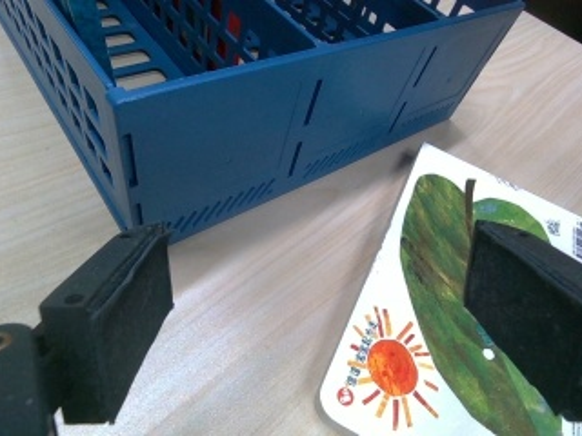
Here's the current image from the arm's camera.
| distance the point at [50, 240] to the green-leaf book at [448, 318] | 18.9 cm. |
| sensor-to-point at [53, 115] distance | 22.3 cm. |
| farther target (the point at [490, 224], the point at [184, 235]) | The point at [184, 235]. |
| depth at the green-leaf book at [448, 318] | 18.7 cm. |
